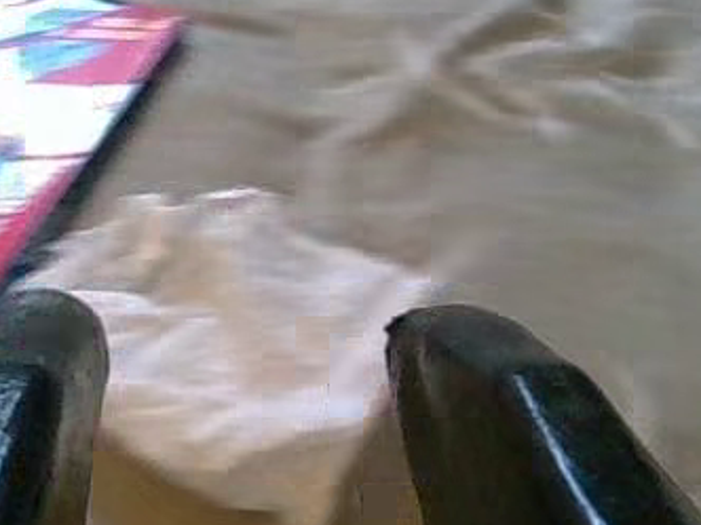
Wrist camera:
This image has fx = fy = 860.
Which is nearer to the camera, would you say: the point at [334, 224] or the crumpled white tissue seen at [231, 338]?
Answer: the crumpled white tissue seen at [231, 338]
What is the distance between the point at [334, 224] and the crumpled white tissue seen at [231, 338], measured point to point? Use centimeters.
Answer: 8.1 centimeters
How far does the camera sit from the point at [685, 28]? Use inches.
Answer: 16.5 inches
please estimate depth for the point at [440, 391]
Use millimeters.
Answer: 89 millimeters
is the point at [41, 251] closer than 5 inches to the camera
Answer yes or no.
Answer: no
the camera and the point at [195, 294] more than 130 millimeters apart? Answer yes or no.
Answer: yes
